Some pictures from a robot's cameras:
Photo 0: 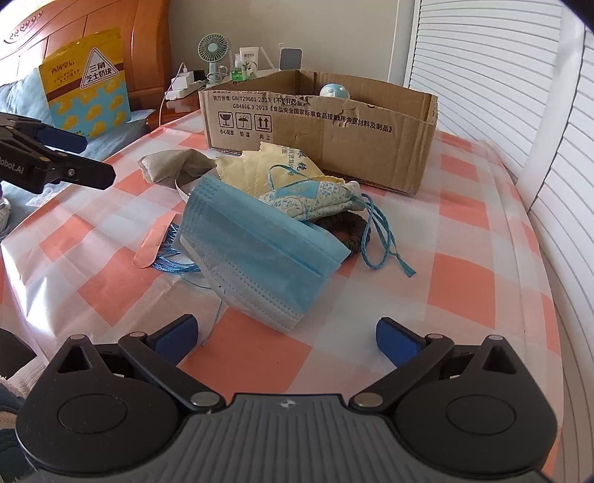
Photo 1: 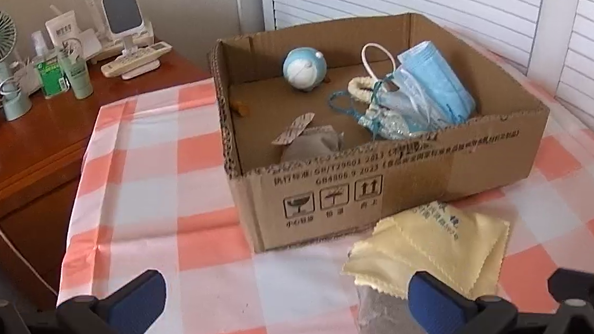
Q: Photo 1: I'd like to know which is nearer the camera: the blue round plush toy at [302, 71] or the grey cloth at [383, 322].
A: The grey cloth is nearer the lens.
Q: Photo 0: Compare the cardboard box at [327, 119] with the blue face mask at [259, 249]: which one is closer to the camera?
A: The blue face mask, by the look of it.
